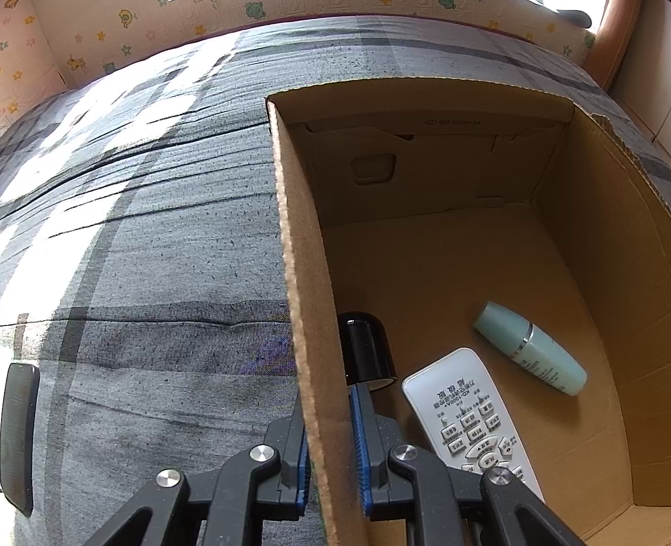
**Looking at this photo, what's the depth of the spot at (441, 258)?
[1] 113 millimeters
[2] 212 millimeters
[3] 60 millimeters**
[2] 212 millimeters

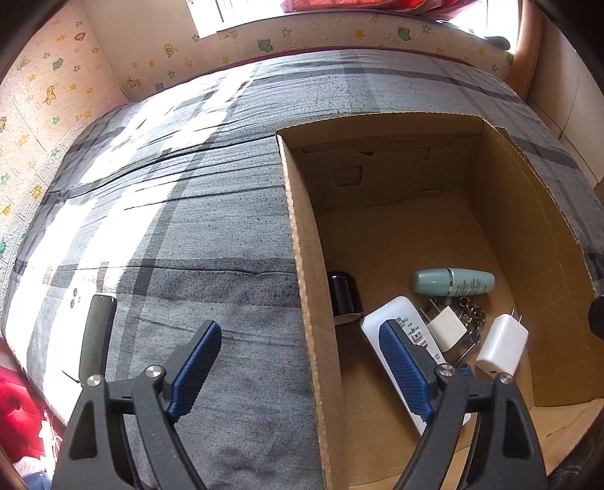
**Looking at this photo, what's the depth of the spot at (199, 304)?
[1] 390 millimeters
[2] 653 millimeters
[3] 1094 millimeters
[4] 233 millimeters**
[4] 233 millimeters

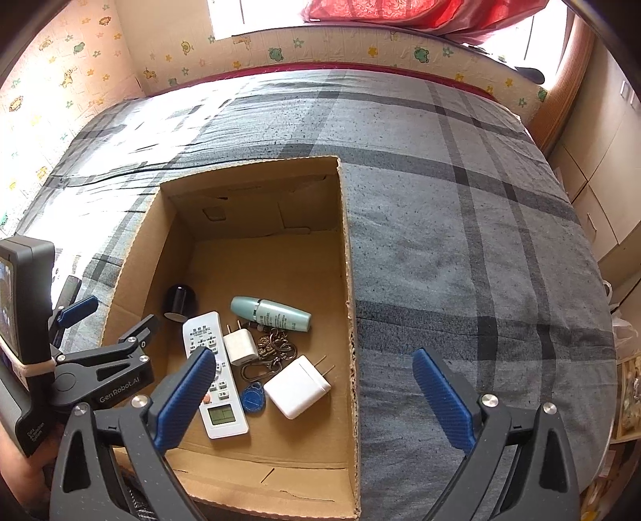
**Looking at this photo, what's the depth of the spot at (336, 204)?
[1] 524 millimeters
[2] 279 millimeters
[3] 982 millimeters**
[2] 279 millimeters

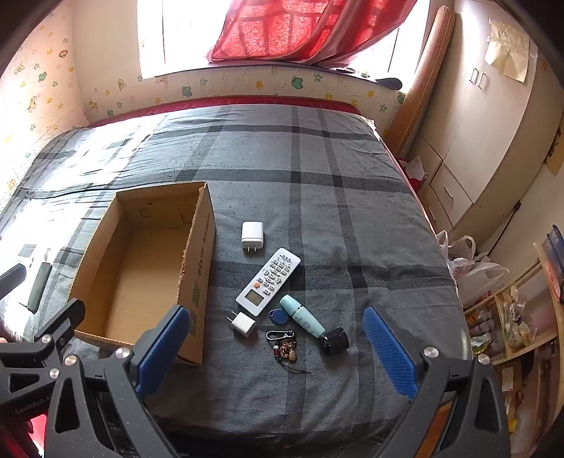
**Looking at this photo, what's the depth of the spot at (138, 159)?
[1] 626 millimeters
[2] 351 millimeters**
[1] 626 millimeters

